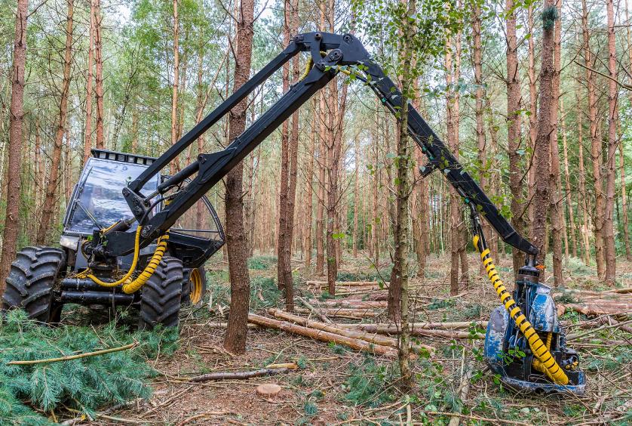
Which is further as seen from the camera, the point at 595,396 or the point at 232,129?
the point at 232,129

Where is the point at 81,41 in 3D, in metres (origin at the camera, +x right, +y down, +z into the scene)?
(-9.31, -6.79, 15.52)

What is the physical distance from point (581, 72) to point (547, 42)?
533 inches

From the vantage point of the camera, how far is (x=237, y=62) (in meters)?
4.87

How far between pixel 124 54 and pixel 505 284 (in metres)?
15.9

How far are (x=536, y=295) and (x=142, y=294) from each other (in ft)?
14.8

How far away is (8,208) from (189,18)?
10703 mm

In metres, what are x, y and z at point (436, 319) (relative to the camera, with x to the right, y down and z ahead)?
(2.03, 1.78, 6.57)

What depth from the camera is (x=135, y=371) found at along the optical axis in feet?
12.0

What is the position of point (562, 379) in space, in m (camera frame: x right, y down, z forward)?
(2.15, 1.45, 3.40)

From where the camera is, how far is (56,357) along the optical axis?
3.26 meters

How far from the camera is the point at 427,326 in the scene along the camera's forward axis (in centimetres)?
584

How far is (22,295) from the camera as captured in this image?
182 inches

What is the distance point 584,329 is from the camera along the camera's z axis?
546 centimetres

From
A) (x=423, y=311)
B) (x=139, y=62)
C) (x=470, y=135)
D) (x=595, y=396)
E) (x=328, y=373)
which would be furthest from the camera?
(x=470, y=135)

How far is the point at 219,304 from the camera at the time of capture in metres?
6.84

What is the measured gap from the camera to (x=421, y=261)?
1270 centimetres

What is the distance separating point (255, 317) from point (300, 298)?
2.11 meters

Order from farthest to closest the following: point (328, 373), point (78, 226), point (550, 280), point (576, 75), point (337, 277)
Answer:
1. point (576, 75)
2. point (337, 277)
3. point (550, 280)
4. point (78, 226)
5. point (328, 373)

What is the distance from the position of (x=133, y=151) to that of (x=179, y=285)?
1417 cm

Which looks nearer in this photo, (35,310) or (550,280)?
(35,310)

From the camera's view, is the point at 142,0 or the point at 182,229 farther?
the point at 142,0

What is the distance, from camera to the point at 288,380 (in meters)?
4.15
